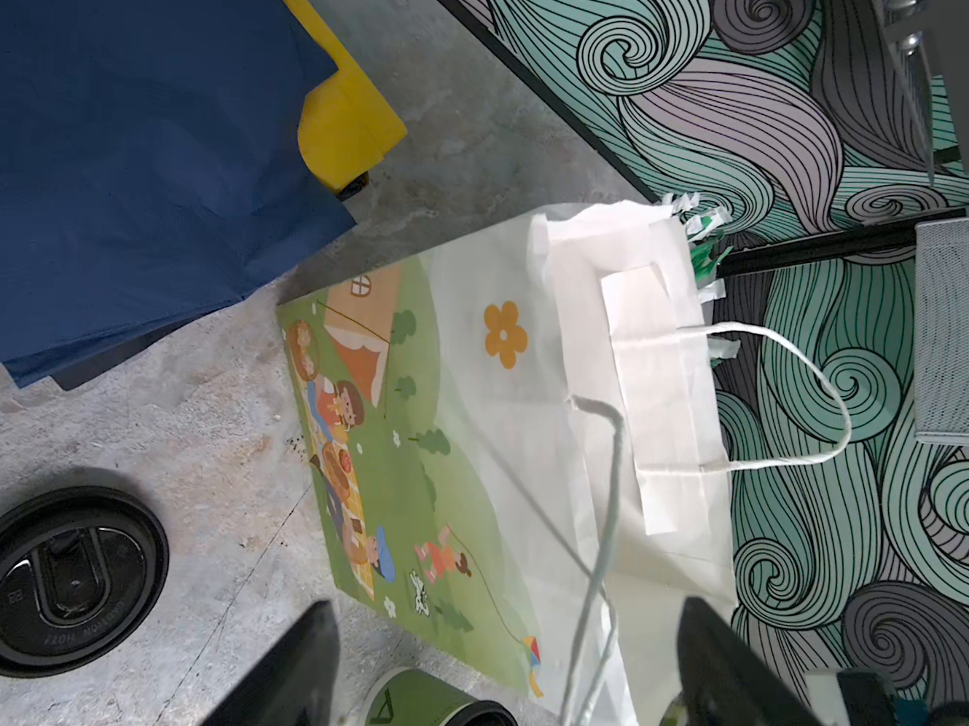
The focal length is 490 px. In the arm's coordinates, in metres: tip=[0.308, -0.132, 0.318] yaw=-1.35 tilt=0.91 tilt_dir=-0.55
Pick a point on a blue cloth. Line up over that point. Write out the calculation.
Blue cloth: at (71, 85)
Spot straight below the gripper: (184, 476)
Error right in the picture: about -0.075 m
Error up in the picture: about 0.193 m
Picture right, in the arm's axes = (cos(yaw), sin(yaw)) = (cos(-1.35), sin(-1.35)) = (0.219, -0.976)
Picture up, in the arm's axes = (-sin(yaw), cos(yaw)) = (0.976, 0.219)
Move = error right * picture right + error up * picture up = -0.075 * (0.219, -0.976) + 0.193 * (0.976, 0.219) = (0.172, 0.115) m
Goal = tip + move = (0.308, -0.132) + (0.172, 0.115) = (0.480, -0.017) m
Length of the move = sqrt(0.172^2 + 0.115^2) = 0.207 m
Lined up before moving (within 0.02 m)? 0.207 >= 0.02, so no
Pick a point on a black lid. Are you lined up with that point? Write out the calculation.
Black lid: at (61, 577)
Spot straight below the gripper: (184, 476)
Error right in the picture: about -0.057 m
Error up in the picture: about -0.043 m
Picture right, in the arm's axes = (cos(yaw), sin(yaw)) = (cos(-1.35), sin(-1.35)) = (0.219, -0.976)
Picture up, in the arm's axes = (-sin(yaw), cos(yaw)) = (0.976, 0.219)
Move = error right * picture right + error up * picture up = -0.057 * (0.219, -0.976) + (-0.043) * (0.976, 0.219) = (-0.054, 0.046) m
Goal = tip + move = (0.308, -0.132) + (-0.054, 0.046) = (0.254, -0.086) m
Length of the move = sqrt((-0.054)^2 + 0.046^2) = 0.071 m
Lined up (within 0.02 m)? 0.071 >= 0.02, so no
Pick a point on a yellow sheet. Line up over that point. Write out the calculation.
Yellow sheet: at (352, 128)
Spot straight below the gripper: (184, 476)
Error right in the picture: about 0.073 m
Error up in the picture: about 0.225 m
Picture right, in the arm's axes = (cos(yaw), sin(yaw)) = (cos(-1.35), sin(-1.35)) = (0.219, -0.976)
Picture up, in the arm's axes = (-sin(yaw), cos(yaw)) = (0.976, 0.219)
Move = error right * picture right + error up * picture up = 0.073 * (0.219, -0.976) + 0.225 * (0.976, 0.219) = (0.236, -0.022) m
Goal = tip + move = (0.308, -0.132) + (0.236, -0.022) = (0.544, -0.154) m
Length of the move = sqrt(0.236^2 + (-0.022)^2) = 0.237 m
Lined up before moving (within 0.02 m)? 0.237 >= 0.02, so no
